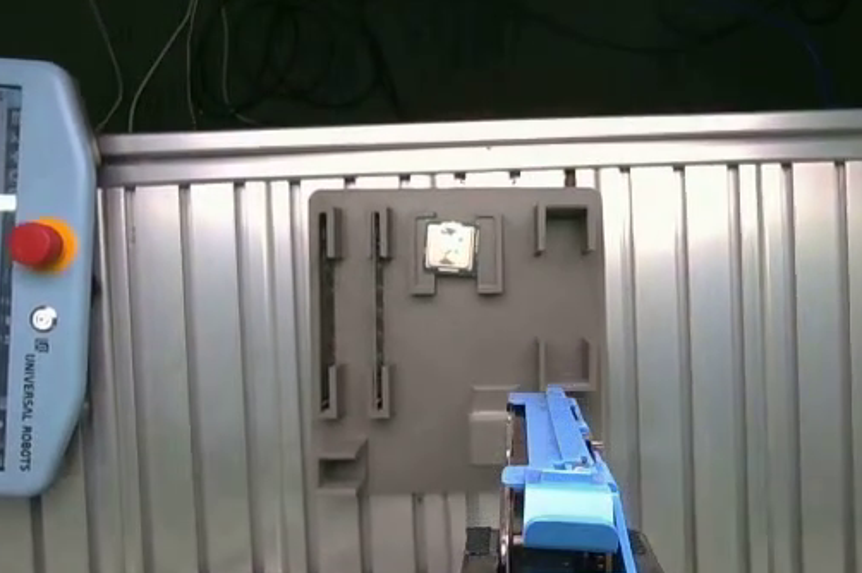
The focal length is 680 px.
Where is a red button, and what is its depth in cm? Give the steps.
Position in the image: (33, 241)
Opposite edges: (36, 223), (36, 268)
Size in pixels = 268 − 223 = 45 px
Physical size ≈ 2.9 cm
Distance from the camera = focal length × physical size ÷ size in pixels = 680 × 2.9 ÷ 45 = 43.8 cm
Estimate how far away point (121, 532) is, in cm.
49.3
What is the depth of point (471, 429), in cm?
35.0
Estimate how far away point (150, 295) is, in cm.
48.9
